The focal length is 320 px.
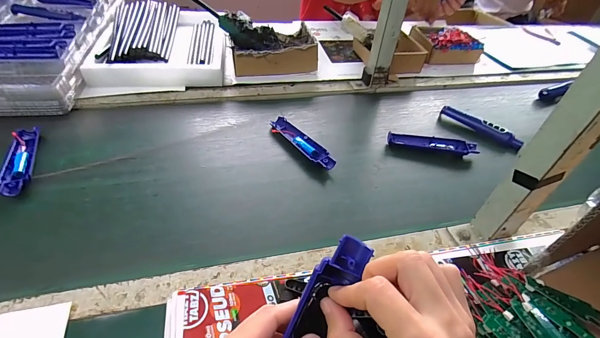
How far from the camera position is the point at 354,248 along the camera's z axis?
23.2 centimetres

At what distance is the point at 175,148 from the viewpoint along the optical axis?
0.588 metres

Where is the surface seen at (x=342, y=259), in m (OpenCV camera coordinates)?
(0.030, 0.065, 0.229)

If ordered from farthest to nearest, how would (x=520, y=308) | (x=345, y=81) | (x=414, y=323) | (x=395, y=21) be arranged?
(x=345, y=81) > (x=395, y=21) > (x=520, y=308) > (x=414, y=323)

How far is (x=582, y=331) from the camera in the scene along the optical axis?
0.336 metres

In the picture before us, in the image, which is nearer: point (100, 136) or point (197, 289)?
point (197, 289)

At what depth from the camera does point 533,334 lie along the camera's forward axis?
0.334 meters

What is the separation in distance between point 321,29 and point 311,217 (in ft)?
2.515

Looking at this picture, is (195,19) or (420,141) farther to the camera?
(195,19)

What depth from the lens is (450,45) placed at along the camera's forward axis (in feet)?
2.969

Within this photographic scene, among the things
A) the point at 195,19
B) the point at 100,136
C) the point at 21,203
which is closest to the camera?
the point at 21,203

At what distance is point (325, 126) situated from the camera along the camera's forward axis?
2.212 feet

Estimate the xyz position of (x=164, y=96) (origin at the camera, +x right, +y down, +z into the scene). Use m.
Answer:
(-0.300, -0.162, 0.706)

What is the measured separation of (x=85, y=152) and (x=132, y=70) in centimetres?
23.1

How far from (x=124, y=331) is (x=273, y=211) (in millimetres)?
238

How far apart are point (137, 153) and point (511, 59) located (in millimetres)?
1496

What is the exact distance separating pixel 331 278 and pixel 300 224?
24.7cm

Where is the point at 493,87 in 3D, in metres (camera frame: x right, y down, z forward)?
(0.550, -0.232, 0.902)

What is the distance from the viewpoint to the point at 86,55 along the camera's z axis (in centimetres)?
70.8

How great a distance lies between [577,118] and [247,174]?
0.443 metres

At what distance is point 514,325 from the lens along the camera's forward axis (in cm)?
34.6

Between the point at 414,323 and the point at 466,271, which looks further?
the point at 466,271

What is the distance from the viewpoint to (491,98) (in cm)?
85.4
